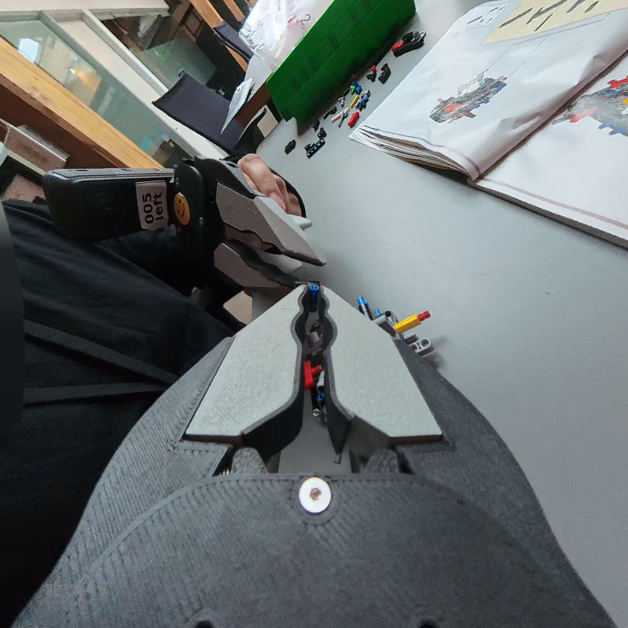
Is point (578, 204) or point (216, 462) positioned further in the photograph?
point (578, 204)

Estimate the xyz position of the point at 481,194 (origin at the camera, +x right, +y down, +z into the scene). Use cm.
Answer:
(13.3, -9.5, 21.0)

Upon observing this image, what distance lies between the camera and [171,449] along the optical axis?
6.1 cm

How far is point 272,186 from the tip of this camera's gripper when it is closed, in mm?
125

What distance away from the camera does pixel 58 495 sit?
219 millimetres

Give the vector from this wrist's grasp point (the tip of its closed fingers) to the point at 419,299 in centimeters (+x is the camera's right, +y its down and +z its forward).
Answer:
(8.2, 0.3, 5.1)

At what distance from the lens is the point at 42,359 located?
0.856ft

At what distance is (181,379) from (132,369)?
0.917 feet

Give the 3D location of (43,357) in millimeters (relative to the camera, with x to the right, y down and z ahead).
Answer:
(-269, 43, 262)

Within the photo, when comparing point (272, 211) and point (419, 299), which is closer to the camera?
point (272, 211)

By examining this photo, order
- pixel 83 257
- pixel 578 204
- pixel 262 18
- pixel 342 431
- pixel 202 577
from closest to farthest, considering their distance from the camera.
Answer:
pixel 202 577, pixel 342 431, pixel 578 204, pixel 83 257, pixel 262 18

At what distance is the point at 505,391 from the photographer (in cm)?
14.4

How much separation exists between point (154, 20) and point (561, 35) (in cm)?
748.1

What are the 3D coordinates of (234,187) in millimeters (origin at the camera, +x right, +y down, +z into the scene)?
(-56, -88, 184)

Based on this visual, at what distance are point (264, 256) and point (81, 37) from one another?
18.160ft

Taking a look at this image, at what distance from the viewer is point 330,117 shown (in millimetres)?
489

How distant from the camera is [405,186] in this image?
0.27 metres

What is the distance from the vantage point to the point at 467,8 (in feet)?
1.13

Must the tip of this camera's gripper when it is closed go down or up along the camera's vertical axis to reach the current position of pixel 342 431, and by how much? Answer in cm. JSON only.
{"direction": "down", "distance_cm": 4.6}

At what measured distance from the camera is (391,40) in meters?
0.47

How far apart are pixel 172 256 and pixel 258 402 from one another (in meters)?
0.45

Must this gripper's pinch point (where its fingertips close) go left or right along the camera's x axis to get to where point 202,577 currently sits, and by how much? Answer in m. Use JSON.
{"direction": "left", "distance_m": 0.017}

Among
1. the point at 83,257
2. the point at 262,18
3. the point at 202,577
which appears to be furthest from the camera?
the point at 262,18

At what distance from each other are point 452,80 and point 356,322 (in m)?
0.36

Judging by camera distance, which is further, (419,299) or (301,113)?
(301,113)

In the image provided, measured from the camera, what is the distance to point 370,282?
0.24 meters

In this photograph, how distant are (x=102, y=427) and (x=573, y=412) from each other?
363 millimetres
